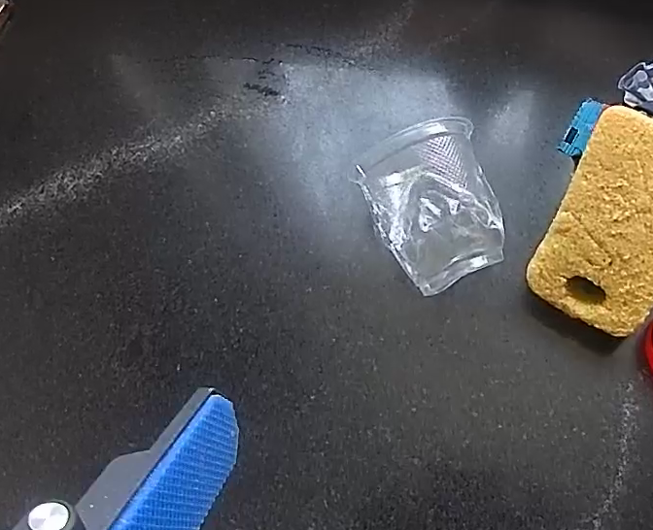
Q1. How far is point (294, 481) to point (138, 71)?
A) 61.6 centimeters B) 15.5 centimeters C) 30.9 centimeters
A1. C) 30.9 centimeters

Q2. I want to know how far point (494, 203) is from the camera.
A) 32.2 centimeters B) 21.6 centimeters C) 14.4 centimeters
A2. A) 32.2 centimeters

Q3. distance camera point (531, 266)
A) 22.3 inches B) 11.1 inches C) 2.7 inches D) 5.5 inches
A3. B) 11.1 inches

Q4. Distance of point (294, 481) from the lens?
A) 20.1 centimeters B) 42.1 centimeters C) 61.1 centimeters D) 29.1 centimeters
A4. D) 29.1 centimeters

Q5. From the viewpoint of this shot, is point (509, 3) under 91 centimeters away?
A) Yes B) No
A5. A) Yes

